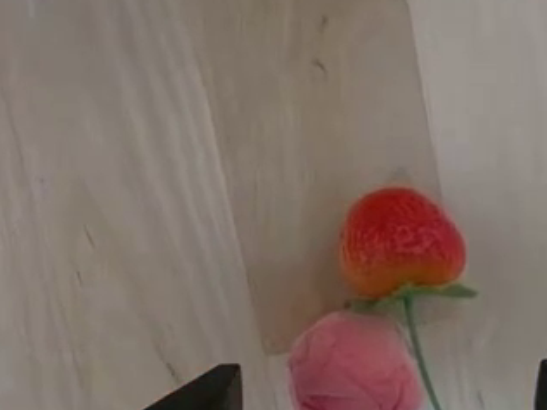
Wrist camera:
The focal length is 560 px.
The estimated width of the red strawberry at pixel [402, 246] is 25 millimetres.
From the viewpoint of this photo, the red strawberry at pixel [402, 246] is 115 millimetres away.
